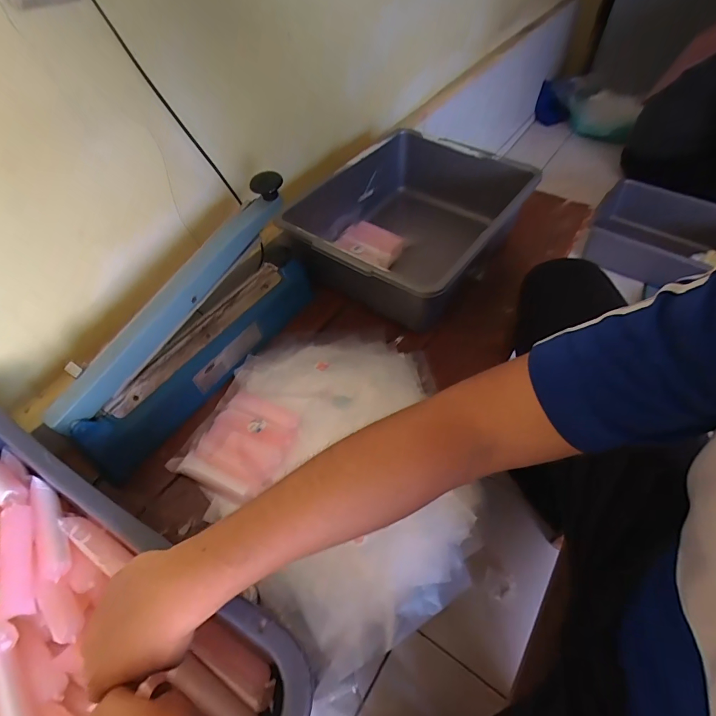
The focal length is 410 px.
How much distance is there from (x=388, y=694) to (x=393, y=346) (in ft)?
1.732

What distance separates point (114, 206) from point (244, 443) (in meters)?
0.367

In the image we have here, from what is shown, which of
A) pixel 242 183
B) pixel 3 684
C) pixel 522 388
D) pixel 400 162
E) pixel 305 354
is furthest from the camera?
pixel 400 162

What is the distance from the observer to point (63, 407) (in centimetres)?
45.4

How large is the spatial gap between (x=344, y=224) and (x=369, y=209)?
0.223 feet

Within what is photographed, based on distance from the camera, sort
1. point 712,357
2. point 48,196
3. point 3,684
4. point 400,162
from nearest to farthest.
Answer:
1. point 712,357
2. point 3,684
3. point 48,196
4. point 400,162

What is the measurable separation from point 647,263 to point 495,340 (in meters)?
0.788

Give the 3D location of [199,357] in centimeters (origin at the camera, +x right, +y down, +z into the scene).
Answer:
(-21.6, 0.0, 55.9)

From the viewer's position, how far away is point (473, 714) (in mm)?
607

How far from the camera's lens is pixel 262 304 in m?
0.621

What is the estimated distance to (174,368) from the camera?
1.760 ft

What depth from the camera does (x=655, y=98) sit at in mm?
1310

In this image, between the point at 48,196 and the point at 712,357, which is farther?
the point at 48,196

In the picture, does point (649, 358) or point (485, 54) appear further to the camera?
point (485, 54)

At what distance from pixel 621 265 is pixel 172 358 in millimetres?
1182

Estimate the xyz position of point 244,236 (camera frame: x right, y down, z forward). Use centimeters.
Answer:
(-16.3, -17.5, 59.0)

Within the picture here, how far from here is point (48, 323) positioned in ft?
1.743

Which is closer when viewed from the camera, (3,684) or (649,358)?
(649,358)

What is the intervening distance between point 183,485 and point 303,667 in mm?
312

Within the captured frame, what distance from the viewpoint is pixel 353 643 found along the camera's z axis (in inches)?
16.14

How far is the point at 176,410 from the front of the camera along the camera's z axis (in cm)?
56.0

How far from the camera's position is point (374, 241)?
774mm

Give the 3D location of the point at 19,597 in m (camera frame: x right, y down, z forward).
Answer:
(-0.326, 0.231, 0.396)
